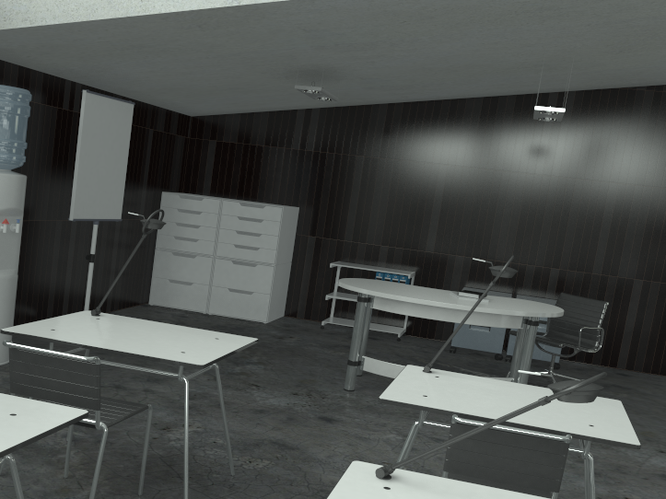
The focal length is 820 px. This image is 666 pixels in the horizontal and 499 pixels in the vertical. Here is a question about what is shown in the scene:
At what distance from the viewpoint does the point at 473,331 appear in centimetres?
762

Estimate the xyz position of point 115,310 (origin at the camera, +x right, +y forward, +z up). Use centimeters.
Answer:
(-208, 773, -58)

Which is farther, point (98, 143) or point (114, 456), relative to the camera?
point (98, 143)

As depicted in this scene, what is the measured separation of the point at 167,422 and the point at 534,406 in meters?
3.00

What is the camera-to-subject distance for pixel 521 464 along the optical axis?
2.67 m

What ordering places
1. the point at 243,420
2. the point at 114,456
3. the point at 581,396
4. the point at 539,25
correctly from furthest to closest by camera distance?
the point at 539,25 → the point at 243,420 → the point at 114,456 → the point at 581,396

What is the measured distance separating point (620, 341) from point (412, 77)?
329 cm

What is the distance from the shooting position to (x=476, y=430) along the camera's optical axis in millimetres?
1962

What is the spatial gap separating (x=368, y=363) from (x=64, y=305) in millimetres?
2770

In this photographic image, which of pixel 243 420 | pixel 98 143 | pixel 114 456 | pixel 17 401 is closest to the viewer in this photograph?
pixel 17 401

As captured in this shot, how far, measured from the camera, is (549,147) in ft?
26.1

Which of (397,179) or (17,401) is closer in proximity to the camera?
(17,401)

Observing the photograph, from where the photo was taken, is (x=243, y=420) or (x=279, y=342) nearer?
(x=243, y=420)

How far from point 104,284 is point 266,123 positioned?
2445 mm

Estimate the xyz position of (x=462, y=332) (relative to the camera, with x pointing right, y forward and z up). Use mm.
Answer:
(1212, 7646, -780)

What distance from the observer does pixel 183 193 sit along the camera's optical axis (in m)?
8.49

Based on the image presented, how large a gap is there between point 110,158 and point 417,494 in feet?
16.3

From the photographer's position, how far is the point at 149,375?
17.9ft

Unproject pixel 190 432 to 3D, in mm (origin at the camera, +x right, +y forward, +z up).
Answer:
(-770, 4351, -986)

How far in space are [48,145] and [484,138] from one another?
162 inches

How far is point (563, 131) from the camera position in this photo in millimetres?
7928

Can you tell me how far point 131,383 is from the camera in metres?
5.19

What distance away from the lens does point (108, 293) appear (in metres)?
3.83
